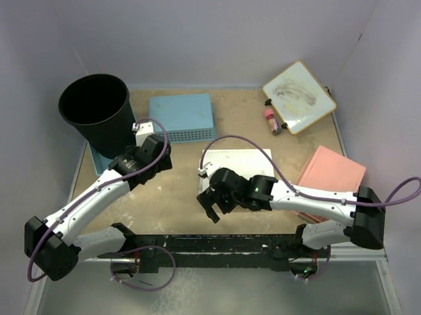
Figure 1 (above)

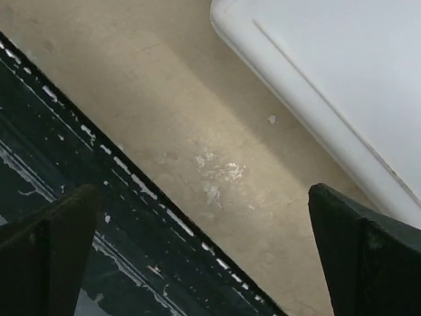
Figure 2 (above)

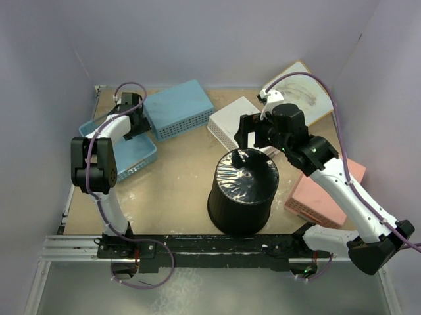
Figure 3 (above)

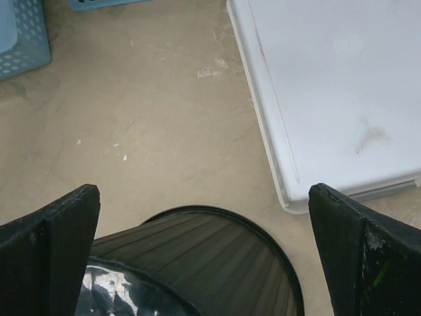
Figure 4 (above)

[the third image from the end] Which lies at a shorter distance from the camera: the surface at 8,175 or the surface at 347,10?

surface at 347,10

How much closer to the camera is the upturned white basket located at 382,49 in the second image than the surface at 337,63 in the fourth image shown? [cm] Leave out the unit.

19.6

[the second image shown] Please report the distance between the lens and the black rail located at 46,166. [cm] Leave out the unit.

27.0

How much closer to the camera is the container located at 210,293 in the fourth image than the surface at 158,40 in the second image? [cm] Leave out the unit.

5.7

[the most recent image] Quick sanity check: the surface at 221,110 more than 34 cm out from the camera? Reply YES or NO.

YES.

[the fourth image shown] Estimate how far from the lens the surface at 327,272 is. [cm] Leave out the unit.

13.1

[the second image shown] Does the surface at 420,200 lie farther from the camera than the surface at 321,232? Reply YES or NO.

YES.

